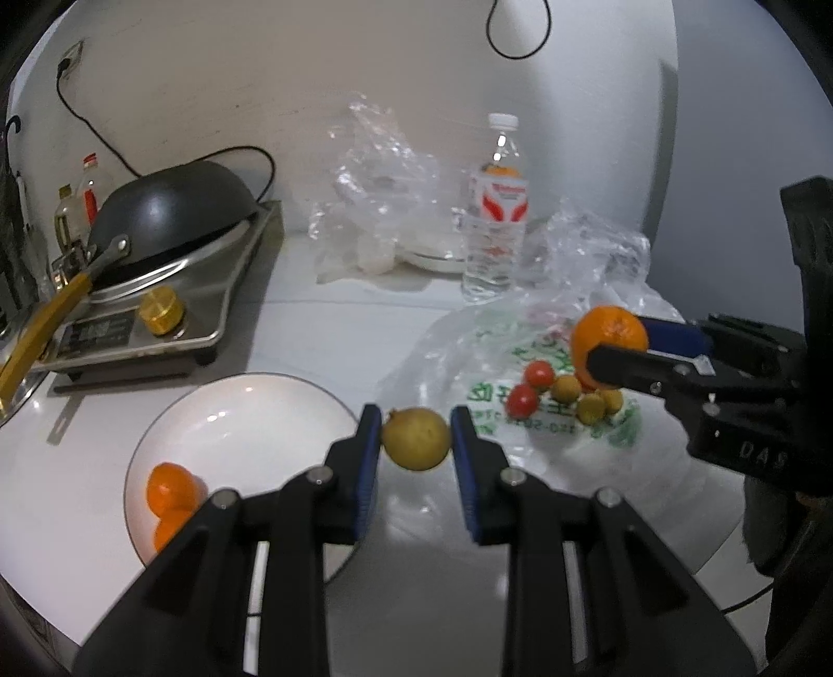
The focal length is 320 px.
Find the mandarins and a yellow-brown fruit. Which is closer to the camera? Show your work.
Mandarins: pixel (169, 490), depth ≈ 12.9 cm
Yellow-brown fruit: pixel (417, 439), depth ≈ 10.9 cm
Depths: 10.9 < 12.9
Closer: yellow-brown fruit
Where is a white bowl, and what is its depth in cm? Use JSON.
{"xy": [260, 396], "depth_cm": 22.2}
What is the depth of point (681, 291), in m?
0.503
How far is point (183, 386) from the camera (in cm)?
25.0
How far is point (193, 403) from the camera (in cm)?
19.9
